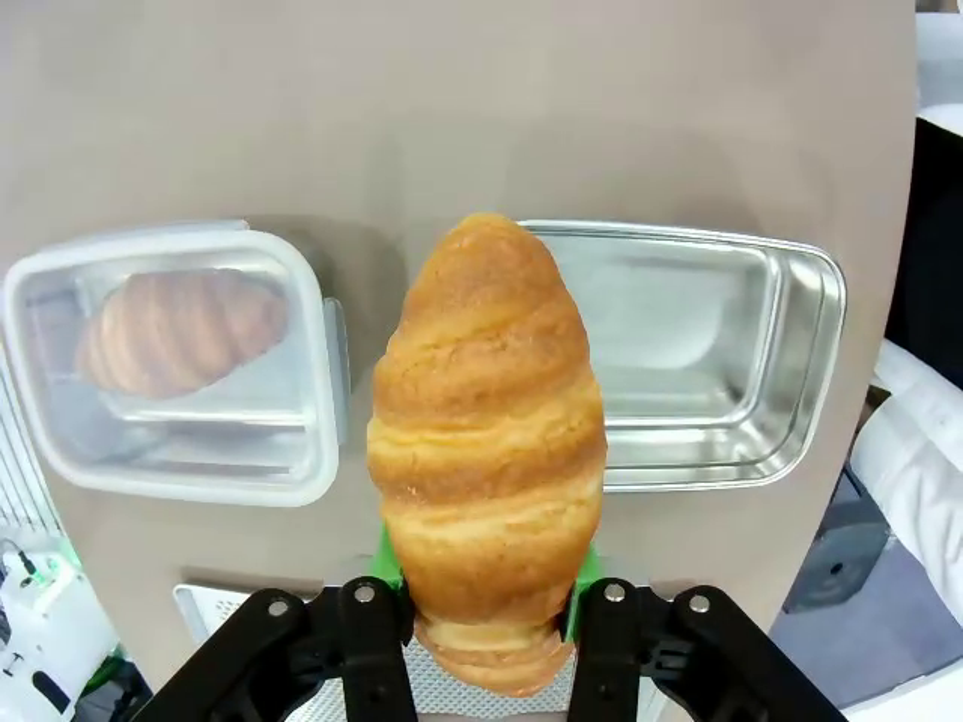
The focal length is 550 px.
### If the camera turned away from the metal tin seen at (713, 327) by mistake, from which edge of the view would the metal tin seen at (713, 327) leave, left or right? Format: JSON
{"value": "right"}

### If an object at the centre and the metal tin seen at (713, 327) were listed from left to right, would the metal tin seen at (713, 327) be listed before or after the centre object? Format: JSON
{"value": "after"}

